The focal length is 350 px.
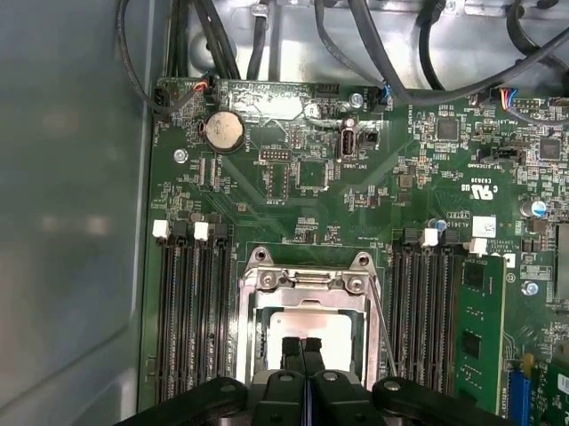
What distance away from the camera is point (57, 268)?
0.395 ft

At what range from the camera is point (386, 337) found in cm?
18.9

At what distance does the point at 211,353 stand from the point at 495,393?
138 mm

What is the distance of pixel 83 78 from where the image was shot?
130mm

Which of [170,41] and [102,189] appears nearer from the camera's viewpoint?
[102,189]

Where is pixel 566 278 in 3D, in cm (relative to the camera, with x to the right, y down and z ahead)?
(15.2, 3.3, 18.7)

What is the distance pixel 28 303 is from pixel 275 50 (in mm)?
179

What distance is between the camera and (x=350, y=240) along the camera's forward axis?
19.2 cm

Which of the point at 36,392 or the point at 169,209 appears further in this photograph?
the point at 169,209

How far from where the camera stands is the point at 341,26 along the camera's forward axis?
20.9 cm

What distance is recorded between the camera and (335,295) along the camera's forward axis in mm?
185

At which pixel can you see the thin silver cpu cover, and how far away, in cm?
[307, 287], 18.5 cm

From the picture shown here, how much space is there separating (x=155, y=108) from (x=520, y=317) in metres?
0.223

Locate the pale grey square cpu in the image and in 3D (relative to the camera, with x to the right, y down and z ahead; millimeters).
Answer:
(314, 325), at (17, 56, 183)

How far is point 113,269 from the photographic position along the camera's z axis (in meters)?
0.161

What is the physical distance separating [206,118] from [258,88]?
33mm

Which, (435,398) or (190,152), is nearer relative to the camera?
(435,398)

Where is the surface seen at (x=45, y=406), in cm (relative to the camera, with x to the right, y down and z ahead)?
(-7.9, 6.4, 11.7)

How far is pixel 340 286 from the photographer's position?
186 millimetres
